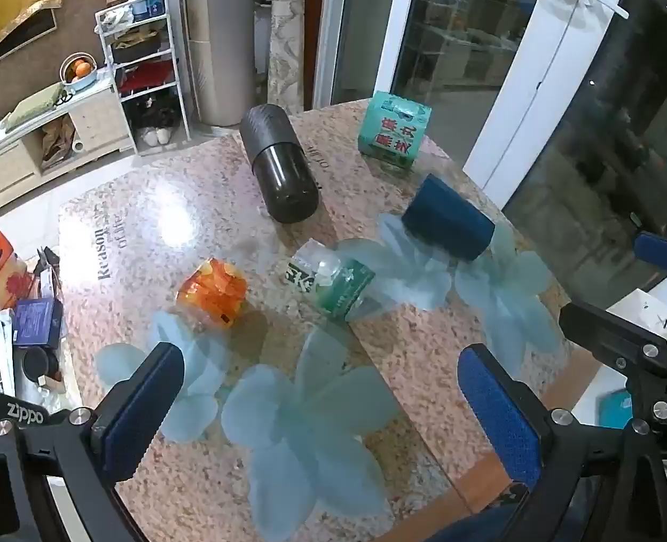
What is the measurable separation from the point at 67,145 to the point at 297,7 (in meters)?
1.427

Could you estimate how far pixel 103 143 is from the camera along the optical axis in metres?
1.323

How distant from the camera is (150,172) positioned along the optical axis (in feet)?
1.459

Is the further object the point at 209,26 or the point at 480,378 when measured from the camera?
the point at 209,26

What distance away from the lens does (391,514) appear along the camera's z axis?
0.871 feet

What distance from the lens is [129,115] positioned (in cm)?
134.0

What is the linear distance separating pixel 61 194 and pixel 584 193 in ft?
8.977

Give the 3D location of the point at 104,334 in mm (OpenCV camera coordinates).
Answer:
(-272, 79, 317)

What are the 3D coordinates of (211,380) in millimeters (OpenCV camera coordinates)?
(-127, 117, 316)

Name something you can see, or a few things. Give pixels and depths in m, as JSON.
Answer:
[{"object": "dark blue cup", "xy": [447, 220], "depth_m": 0.391}, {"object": "black cylinder", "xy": [279, 164], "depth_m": 0.385}, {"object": "speckled table", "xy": [204, 511], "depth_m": 0.244}, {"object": "teal pack", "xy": [394, 130], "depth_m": 0.435}, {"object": "green-labelled bottle", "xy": [332, 282], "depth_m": 0.324}]

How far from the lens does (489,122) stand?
0.748 m

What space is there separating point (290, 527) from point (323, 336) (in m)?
0.214

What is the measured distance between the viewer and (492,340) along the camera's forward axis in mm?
375

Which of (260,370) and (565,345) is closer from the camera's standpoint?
(260,370)

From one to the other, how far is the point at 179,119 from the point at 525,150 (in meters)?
1.623

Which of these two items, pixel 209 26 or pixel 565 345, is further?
pixel 209 26

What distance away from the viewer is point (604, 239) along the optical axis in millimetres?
1240

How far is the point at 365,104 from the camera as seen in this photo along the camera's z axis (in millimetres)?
590
